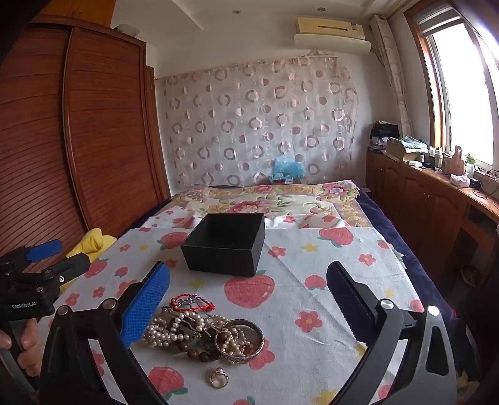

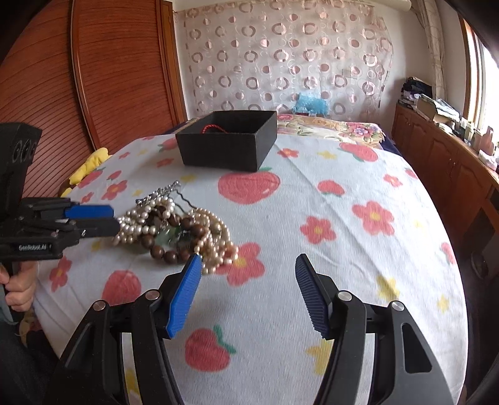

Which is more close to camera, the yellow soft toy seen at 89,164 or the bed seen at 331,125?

yellow soft toy

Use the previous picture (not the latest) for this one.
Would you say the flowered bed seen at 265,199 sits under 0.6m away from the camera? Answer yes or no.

no

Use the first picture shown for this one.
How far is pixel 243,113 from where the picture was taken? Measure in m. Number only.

1.93

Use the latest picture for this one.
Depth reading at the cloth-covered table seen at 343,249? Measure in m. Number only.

0.16

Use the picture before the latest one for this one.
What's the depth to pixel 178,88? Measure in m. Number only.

1.87

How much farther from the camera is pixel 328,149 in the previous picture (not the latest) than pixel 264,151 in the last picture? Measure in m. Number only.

1.65

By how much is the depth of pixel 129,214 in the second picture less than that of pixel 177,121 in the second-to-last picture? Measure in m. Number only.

1.85

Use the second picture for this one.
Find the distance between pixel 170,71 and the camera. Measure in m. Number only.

1.05

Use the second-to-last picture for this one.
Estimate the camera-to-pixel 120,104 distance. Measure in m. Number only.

0.89

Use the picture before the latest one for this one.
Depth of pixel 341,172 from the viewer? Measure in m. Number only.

1.99

